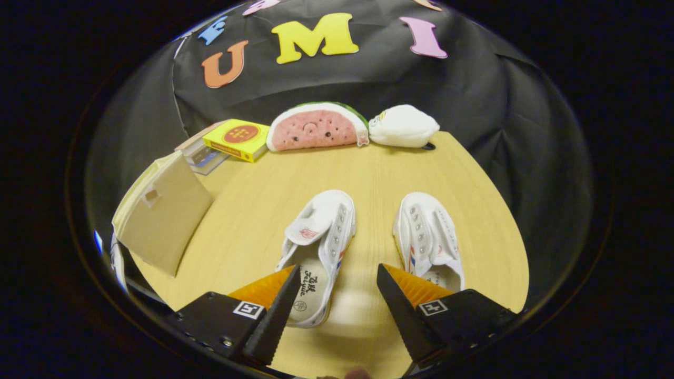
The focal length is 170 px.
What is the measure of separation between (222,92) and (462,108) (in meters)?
1.186

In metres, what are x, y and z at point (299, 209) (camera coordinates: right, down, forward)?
(-0.077, 0.036, 0.301)

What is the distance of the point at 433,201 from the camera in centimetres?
22.4

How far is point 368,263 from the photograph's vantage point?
0.676 ft

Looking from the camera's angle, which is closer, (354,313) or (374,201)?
(354,313)

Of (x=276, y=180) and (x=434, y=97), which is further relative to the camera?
(x=434, y=97)

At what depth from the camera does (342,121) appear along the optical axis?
41.8 cm

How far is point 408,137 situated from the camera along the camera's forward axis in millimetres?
403

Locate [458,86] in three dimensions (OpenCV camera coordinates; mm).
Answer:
(522, -544, 463)

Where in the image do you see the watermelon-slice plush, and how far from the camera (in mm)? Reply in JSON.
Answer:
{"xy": [316, 128], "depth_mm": 421}

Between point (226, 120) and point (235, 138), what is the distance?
36.0 cm

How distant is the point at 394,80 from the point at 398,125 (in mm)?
354

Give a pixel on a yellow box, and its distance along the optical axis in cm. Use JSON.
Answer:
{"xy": [237, 138], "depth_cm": 46.4}

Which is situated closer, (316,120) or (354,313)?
(354,313)

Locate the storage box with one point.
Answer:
(160, 216)

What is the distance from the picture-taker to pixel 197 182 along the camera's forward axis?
0.275 metres

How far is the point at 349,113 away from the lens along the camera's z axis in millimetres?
415

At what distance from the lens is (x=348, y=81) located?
1.775 ft

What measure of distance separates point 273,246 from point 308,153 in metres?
0.329

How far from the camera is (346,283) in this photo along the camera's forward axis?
185 millimetres
